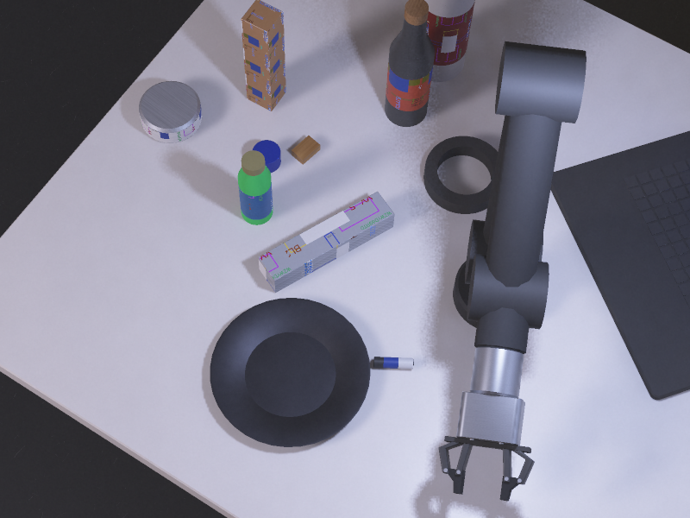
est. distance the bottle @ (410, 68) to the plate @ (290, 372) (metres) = 0.42
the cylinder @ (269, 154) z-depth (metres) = 1.83
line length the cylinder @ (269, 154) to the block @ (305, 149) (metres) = 0.05
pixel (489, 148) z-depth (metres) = 1.84
